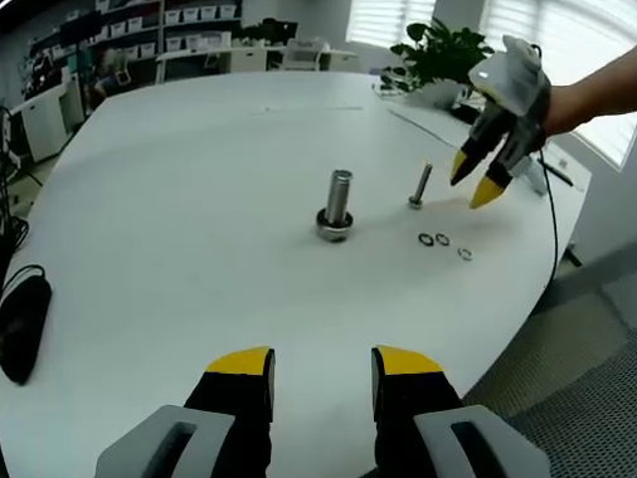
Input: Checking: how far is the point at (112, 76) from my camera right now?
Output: 304 cm
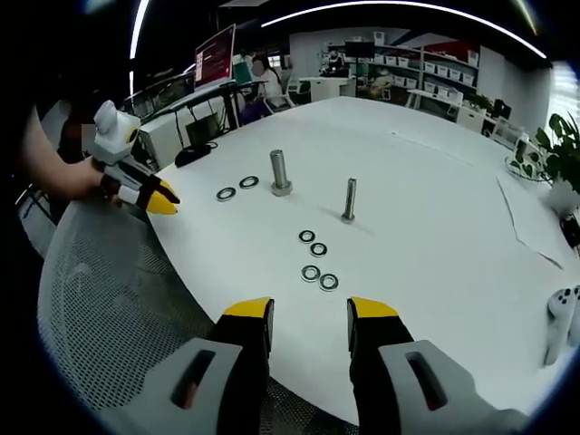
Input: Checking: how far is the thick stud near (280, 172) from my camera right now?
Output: 27 cm
